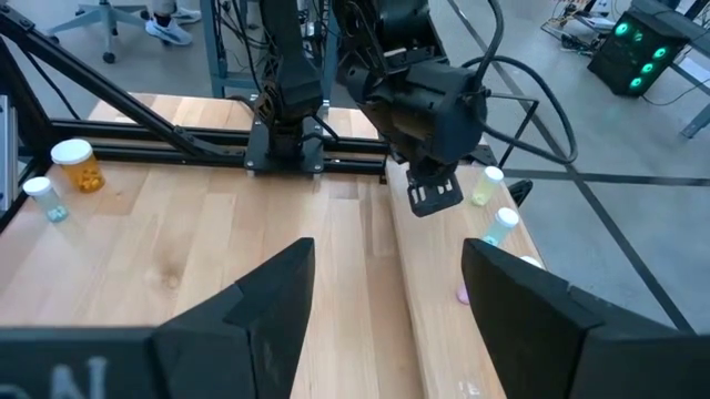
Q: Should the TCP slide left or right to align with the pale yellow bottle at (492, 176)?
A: right
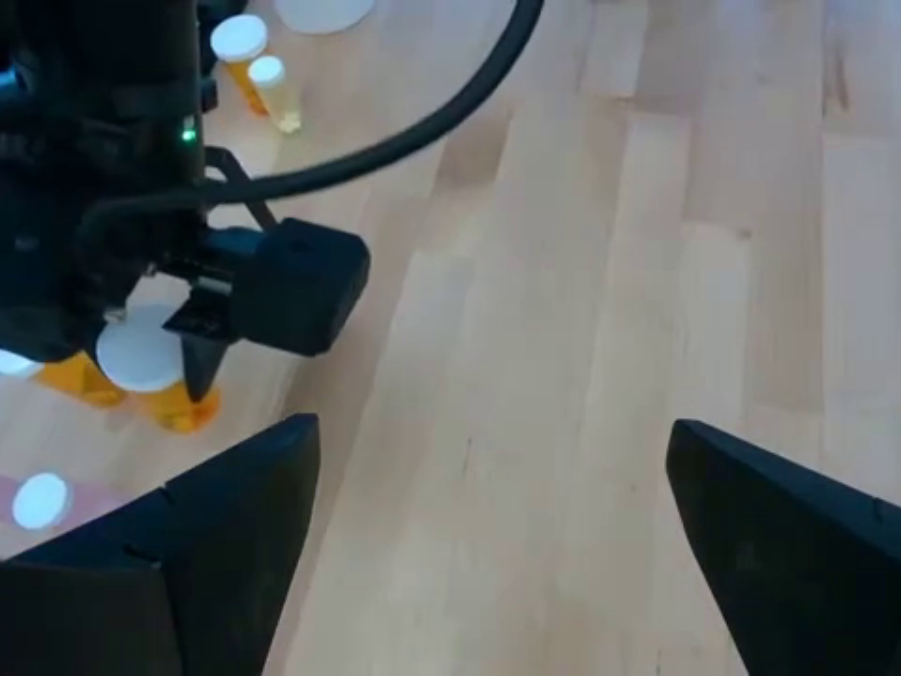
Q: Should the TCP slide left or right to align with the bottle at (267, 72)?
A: left
